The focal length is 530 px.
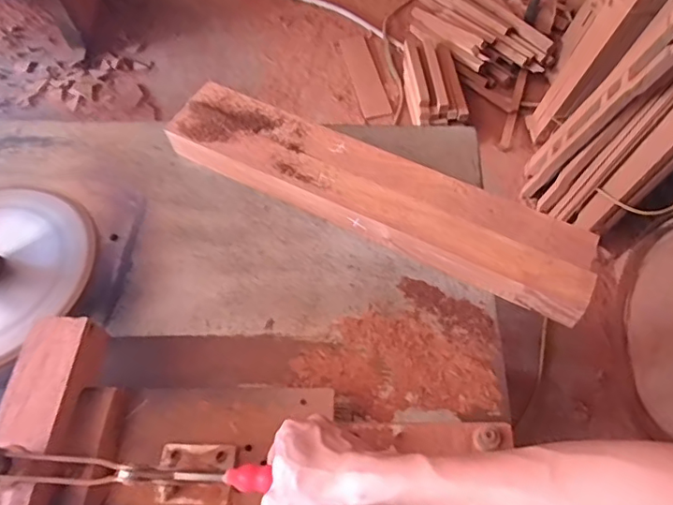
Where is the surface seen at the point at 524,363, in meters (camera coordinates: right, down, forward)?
(0.509, 0.299, 1.420)

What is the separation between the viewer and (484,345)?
64.7cm

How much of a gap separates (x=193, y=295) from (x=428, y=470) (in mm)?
418

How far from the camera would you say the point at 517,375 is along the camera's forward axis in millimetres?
1423

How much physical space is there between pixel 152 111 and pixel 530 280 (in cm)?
166.5

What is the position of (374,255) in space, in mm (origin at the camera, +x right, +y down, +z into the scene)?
(53, 3, 719)

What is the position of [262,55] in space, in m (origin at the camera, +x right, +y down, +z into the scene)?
(-0.281, -0.759, 2.031)

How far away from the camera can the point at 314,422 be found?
0.483 metres

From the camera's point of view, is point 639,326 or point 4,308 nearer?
point 4,308

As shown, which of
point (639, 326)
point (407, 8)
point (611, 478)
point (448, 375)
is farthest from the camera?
point (407, 8)

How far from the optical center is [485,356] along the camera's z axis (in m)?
0.641

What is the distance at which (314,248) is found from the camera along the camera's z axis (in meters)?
0.732

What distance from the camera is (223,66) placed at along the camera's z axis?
2.031 m

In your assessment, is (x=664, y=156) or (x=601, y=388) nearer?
(x=664, y=156)

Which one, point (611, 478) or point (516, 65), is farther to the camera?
point (516, 65)

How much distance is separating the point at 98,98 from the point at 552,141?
1579 millimetres

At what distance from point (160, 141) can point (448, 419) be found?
0.576m

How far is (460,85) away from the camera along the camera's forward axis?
5.790 feet

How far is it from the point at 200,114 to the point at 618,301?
4.051 ft

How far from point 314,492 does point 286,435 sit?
5.9 centimetres

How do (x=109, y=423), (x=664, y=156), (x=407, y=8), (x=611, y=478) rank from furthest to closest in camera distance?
(x=407, y=8) → (x=664, y=156) → (x=109, y=423) → (x=611, y=478)

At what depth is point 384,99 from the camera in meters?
1.896

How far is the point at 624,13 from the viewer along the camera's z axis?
1.314 metres
